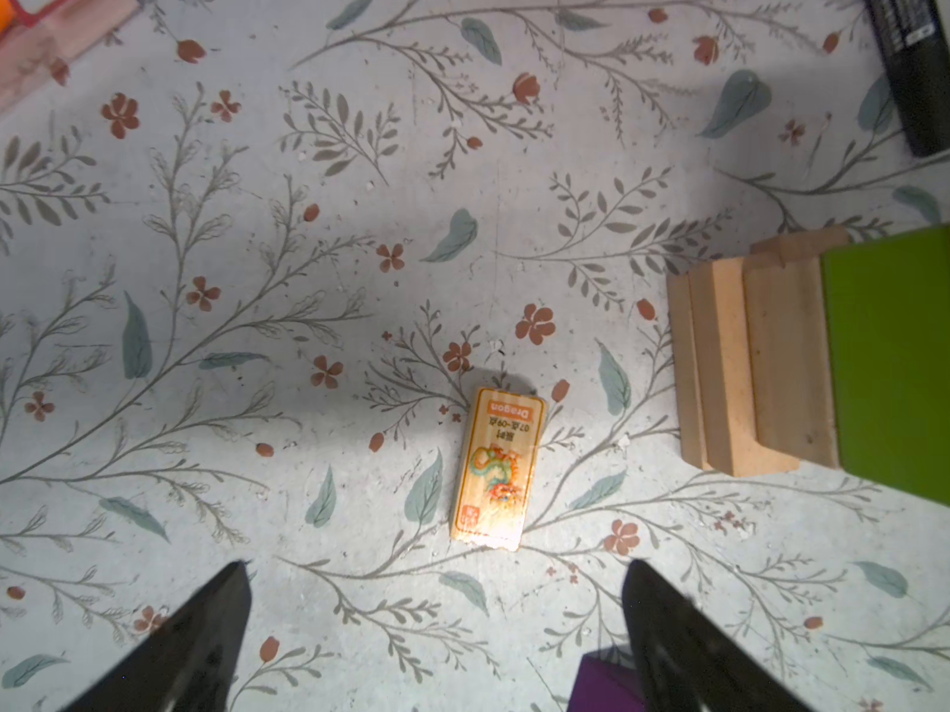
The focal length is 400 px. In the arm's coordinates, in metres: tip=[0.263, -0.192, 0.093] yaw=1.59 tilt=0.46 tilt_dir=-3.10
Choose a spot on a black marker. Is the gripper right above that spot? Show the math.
Black marker: pixel (907, 25)
Spot straight below the gripper: (434, 478)
Gap right in the picture ≈ 0.186 m
Gap up in the picture ≈ 0.170 m
Picture right, in the arm's axes = (cos(yaw), sin(yaw)) = (cos(1.59), sin(1.59)) = (-0.019, 1.000)
Picture up, in the arm's axes = (-sin(yaw), cos(yaw)) = (-1.000, -0.019)
Move = gap right × picture right + gap up × picture up = 0.186 × (-0.019, 1.000) + 0.170 × (-1.000, -0.019) = (-0.174, 0.183) m
New position = tip + move = (0.263, -0.192) + (-0.174, 0.183) = (0.089, -0.009) m
Distance to move = √((-0.174)² + 0.183²) = 0.253 m
Lined up (within 0.02 m)? 0.253 ≥ 0.02, so no
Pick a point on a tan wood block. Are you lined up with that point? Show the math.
Tan wood block: pixel (737, 455)
Spot straight below the gripper: (434, 478)
Gap right in the picture ≈ 0.111 m
Gap up in the picture ≈ 0.016 m
Picture right, in the arm's axes = (cos(yaw), sin(yaw)) = (cos(1.59), sin(1.59)) = (-0.019, 1.000)
Picture up, in the arm's axes = (-sin(yaw), cos(yaw)) = (-1.000, -0.019)
Move = gap right × picture right + gap up × picture up = 0.111 × (-0.019, 1.000) + 0.016 × (-1.000, -0.019) = (-0.018, 0.111) m
New position = tip + move = (0.263, -0.192) + (-0.018, 0.111) = (0.245, -0.081) m
Distance to move = √((-0.018)² + 0.111²) = 0.112 m
Lined up (within 0.02 m)? 0.112 ≥ 0.02, so no
